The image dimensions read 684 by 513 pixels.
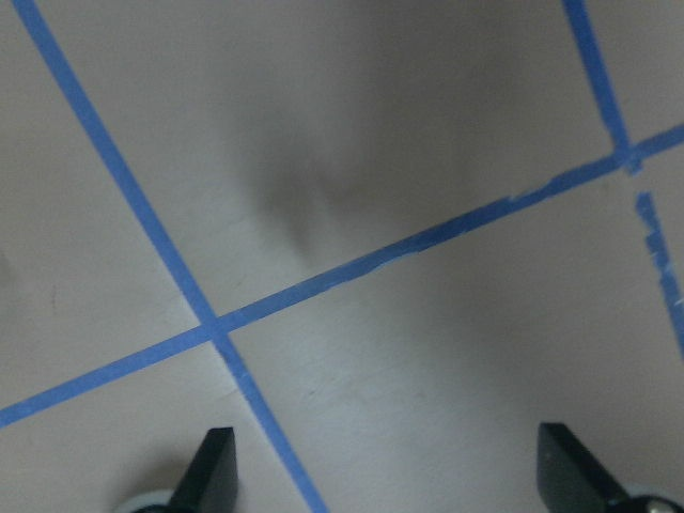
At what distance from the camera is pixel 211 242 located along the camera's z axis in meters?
0.260

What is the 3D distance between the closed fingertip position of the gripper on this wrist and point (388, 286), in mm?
117

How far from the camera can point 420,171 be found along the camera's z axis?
0.833 ft

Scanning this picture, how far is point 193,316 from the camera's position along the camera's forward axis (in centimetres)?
27.1

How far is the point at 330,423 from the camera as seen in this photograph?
0.950 ft

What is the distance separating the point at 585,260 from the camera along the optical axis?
269 millimetres

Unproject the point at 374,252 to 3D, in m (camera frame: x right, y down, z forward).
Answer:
(0.016, -0.003, 0.264)

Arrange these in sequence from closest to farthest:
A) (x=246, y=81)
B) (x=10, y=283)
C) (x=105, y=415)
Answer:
(x=246, y=81) → (x=10, y=283) → (x=105, y=415)

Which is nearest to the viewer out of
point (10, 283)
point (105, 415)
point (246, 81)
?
point (246, 81)

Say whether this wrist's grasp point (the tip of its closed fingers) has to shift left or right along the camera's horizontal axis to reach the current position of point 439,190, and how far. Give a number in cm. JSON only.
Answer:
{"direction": "right", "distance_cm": 3.7}

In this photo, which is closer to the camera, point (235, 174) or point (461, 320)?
point (235, 174)

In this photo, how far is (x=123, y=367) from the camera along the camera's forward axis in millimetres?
277

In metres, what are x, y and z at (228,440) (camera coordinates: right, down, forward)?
(-0.033, 0.051, 0.138)

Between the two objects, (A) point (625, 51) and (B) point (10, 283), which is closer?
(A) point (625, 51)

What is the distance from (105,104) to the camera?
0.241 meters

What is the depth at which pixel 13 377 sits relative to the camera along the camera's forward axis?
276mm

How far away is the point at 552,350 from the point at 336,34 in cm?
20.5

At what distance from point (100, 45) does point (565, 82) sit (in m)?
0.226

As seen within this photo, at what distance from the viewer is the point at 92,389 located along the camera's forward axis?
0.280 meters

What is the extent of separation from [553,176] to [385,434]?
0.565 ft

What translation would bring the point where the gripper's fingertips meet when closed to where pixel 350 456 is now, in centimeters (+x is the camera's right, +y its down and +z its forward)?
(-0.9, 6.1, 13.5)

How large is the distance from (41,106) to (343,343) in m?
0.195

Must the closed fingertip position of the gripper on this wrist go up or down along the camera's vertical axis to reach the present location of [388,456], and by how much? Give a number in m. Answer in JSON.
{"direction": "down", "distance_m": 0.061}

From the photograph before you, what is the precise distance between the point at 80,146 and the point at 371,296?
6.55 inches

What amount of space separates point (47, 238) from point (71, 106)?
0.069 metres

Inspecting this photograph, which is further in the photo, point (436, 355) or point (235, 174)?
point (436, 355)

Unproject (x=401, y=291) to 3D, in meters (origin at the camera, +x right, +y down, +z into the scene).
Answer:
(0.031, 0.018, 0.270)
